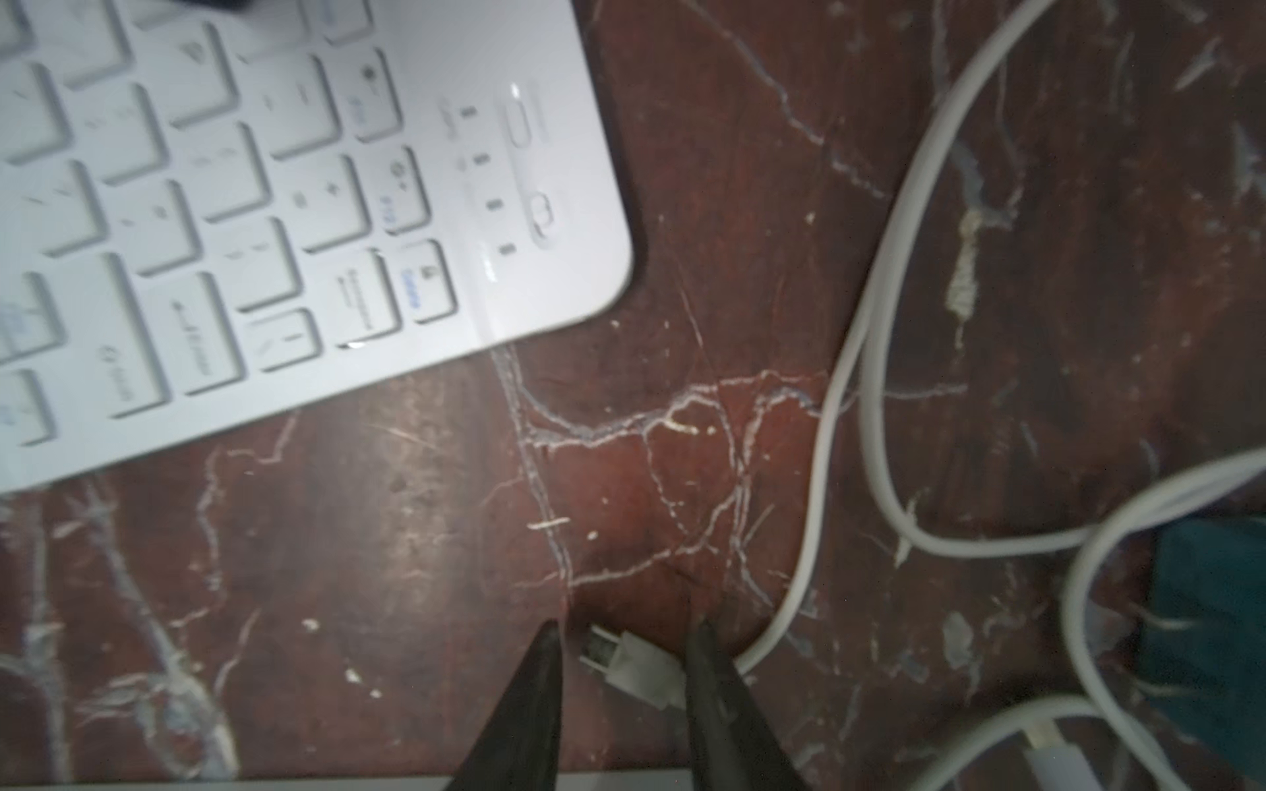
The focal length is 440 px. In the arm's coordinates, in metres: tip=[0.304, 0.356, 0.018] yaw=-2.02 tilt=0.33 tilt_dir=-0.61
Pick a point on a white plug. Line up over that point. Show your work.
White plug: at (633, 668)
Spot straight below the gripper: (622, 622)
Error right in the picture ≈ 0.003 m
Error up in the picture ≈ -0.010 m
Picture right, in the arm's axes = (cos(yaw), sin(yaw)) = (cos(-2.02), sin(-2.02)) = (-0.434, -0.901)
Picture up, in the arm's axes = (-sin(yaw), cos(yaw)) = (0.901, -0.434)
Move = error right · picture right + error up · picture up = 0.003 · (-0.434, -0.901) + (-0.010) · (0.901, -0.434) = (-0.010, 0.002) m
Target = tip + move = (0.304, 0.356) + (-0.010, 0.002) = (0.294, 0.358) m
Distance to move = √((-0.010)² + 0.002²) = 0.010 m
Already lined up (within 0.02 m)? 0.010 < 0.02, so yes
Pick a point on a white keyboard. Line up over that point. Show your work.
White keyboard: at (205, 205)
Spot straight below the gripper: (622, 622)
Error right in the picture ≈ -0.082 m
Error up in the picture ≈ 0.083 m
Picture right, in the arm's axes = (cos(yaw), sin(yaw)) = (cos(-2.02), sin(-2.02)) = (-0.434, -0.901)
Picture up, in the arm's axes = (-sin(yaw), cos(yaw)) = (0.901, -0.434)
Move = error right · picture right + error up · picture up = -0.082 · (-0.434, -0.901) + 0.083 · (0.901, -0.434) = (0.110, 0.038) m
Target = tip + move = (0.304, 0.356) + (0.110, 0.038) = (0.414, 0.394) m
Distance to move = √(0.110² + 0.038²) = 0.116 m
Already lined up (within 0.02 m)? 0.116 ≥ 0.02, so no
